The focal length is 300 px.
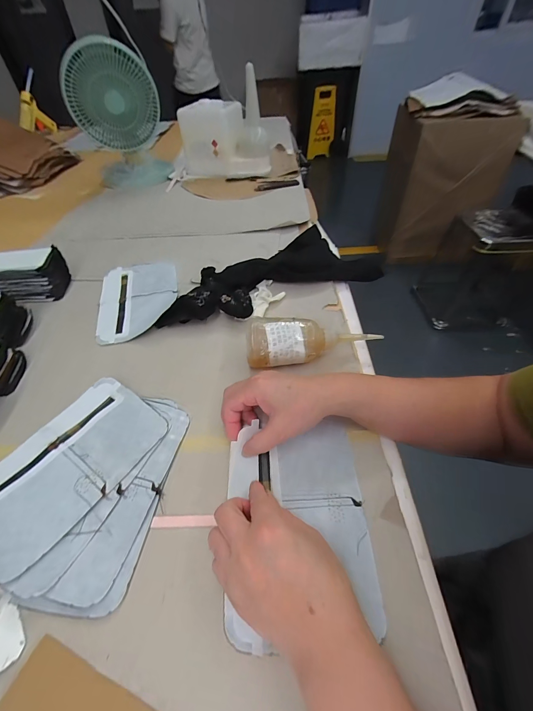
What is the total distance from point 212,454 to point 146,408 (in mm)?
105

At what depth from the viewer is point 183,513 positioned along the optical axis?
0.30m

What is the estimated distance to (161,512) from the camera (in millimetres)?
301

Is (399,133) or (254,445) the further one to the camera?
(399,133)

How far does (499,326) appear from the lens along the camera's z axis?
1.52 m

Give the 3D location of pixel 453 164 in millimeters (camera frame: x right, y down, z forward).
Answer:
(927, -948, 1493)

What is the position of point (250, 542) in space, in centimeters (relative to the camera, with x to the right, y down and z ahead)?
(-1.3, 14.3, 23.0)

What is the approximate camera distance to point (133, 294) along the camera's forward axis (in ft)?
1.71

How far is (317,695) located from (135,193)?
939 millimetres

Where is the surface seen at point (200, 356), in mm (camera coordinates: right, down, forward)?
(-95, 1, 435)

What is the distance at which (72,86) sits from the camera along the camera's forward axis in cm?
66.0

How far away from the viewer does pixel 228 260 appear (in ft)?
1.94

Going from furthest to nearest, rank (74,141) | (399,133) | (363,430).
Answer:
(399,133), (74,141), (363,430)

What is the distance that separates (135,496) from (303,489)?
6.70 inches

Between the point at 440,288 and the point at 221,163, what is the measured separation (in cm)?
145.9

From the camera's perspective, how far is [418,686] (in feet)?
0.69

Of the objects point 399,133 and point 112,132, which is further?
point 399,133

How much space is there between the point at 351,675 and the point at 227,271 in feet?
1.62

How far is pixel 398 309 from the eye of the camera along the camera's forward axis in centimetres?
165.5

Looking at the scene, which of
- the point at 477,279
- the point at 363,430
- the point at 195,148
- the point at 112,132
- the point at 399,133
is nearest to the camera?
the point at 363,430

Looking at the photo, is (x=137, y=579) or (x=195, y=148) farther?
(x=195, y=148)

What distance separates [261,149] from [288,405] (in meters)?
0.81

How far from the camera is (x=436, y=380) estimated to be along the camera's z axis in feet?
1.13
